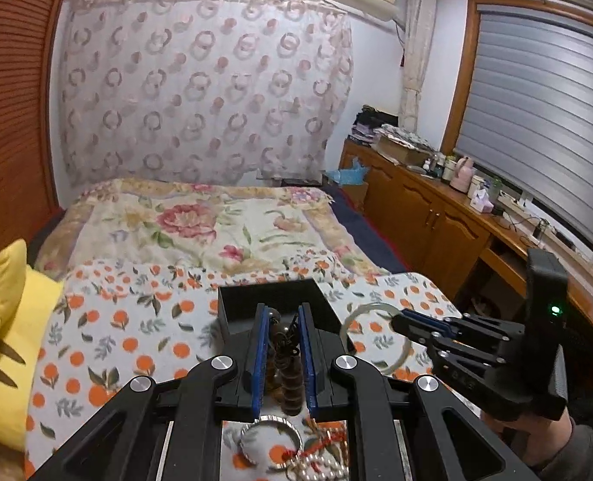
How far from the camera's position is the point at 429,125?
182.5 cm

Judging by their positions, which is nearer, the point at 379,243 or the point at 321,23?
the point at 379,243

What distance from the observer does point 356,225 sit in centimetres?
129.0

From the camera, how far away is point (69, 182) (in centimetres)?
150.6

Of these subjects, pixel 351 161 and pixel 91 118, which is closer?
pixel 91 118

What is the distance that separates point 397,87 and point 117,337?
8.745ft

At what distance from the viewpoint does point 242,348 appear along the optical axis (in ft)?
0.273

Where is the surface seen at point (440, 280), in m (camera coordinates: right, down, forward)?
(0.875, 0.235, 1.429)

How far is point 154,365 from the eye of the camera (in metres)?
0.247

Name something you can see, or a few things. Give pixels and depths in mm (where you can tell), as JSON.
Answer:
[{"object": "brown wooden bead bracelet", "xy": [284, 366]}, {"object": "silver bangle", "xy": [271, 426]}, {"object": "wooden cabinet", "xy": [431, 209], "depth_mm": 1474}, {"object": "box", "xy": [271, 297], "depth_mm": 340}, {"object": "yellow plush toy", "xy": [3, 340]}]

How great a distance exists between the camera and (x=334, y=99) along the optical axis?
1.959m

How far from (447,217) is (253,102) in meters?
1.564

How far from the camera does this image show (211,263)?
2.734 feet

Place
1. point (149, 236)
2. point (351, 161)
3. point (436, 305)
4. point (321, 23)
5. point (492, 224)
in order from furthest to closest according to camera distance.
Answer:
point (351, 161), point (321, 23), point (492, 224), point (149, 236), point (436, 305)

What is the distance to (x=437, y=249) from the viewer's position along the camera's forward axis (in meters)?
1.442

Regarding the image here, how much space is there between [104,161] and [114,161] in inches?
3.39

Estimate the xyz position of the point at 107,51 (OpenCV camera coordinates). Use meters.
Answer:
(-1.287, -1.334, 1.135)

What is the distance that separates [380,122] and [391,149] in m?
0.335
